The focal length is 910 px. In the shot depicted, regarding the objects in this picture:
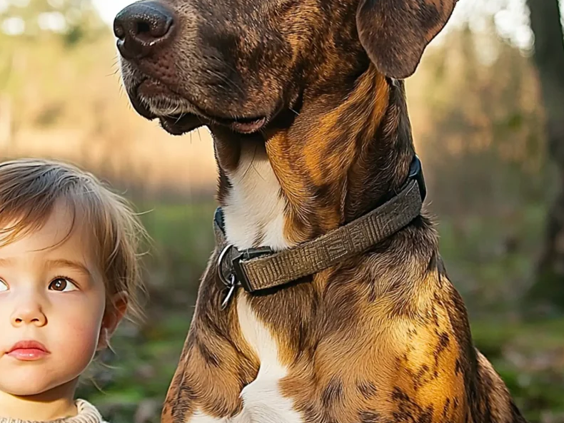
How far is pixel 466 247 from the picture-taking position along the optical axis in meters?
10.5

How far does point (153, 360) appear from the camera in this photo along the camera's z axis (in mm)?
6200

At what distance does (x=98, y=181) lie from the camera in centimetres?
297

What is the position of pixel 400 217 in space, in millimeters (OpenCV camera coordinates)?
(319, 17, 2453)

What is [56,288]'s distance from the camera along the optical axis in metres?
2.55

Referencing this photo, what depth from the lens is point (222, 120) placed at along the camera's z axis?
2379mm

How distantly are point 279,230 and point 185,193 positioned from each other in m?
6.03

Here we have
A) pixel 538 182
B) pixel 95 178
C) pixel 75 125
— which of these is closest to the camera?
pixel 95 178

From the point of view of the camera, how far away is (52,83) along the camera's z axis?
866cm

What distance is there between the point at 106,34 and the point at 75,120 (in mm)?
1219

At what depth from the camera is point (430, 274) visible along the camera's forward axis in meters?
2.47

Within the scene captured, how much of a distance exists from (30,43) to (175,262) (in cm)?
266

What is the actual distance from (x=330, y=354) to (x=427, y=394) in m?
0.26

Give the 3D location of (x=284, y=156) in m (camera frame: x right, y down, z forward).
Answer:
(0.01, -0.15, 2.54)

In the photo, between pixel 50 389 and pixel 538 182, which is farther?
pixel 538 182

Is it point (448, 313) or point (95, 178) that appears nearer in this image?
point (448, 313)

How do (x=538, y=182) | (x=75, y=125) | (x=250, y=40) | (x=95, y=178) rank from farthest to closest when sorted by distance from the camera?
(x=538, y=182) → (x=75, y=125) → (x=95, y=178) → (x=250, y=40)

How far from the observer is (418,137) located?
10.1 metres

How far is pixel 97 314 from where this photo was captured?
2.60 meters

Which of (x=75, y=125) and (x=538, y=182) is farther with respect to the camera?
(x=538, y=182)

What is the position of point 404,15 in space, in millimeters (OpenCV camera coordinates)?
(323, -519, 2404)

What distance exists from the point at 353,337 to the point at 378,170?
18.7 inches

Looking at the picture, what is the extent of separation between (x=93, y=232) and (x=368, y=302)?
845 millimetres
